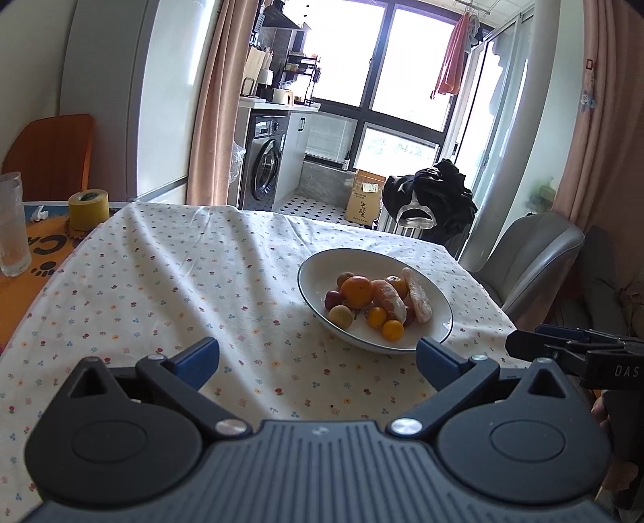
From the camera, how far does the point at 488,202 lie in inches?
49.31

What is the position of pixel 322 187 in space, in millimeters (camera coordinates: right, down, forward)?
(36, -811, 2940)

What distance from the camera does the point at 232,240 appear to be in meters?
0.481

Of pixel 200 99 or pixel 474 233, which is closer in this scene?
pixel 200 99

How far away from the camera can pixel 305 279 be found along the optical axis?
14.76 inches

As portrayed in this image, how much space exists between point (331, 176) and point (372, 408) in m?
2.794

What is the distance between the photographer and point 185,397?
6.8cm

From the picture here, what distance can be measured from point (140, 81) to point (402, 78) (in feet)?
7.965

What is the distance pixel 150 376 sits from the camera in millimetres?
75

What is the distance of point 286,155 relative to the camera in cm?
231.9

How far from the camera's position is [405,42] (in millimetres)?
2119

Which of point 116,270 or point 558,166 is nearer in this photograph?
point 116,270

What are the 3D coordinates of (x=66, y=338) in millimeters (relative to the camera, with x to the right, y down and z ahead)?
(-269, 74, 227)

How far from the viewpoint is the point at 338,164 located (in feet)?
9.468

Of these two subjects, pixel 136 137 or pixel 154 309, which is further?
pixel 136 137

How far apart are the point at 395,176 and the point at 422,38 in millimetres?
1944

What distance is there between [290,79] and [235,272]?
2810 millimetres

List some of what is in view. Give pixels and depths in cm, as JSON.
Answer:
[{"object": "table", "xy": [169, 282], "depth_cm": 33.8}]
